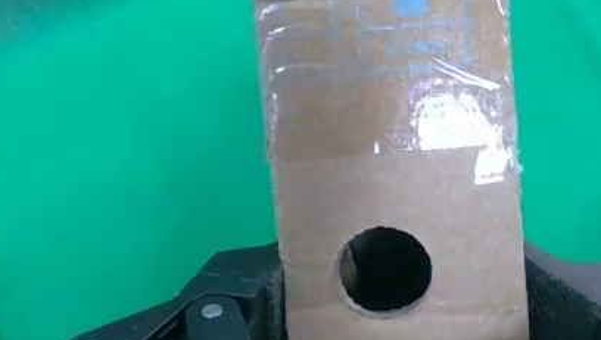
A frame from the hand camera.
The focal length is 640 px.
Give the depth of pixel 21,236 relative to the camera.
49.2 cm

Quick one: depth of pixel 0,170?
50.1 cm

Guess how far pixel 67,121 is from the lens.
51.3 cm

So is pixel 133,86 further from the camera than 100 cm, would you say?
no

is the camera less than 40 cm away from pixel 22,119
no

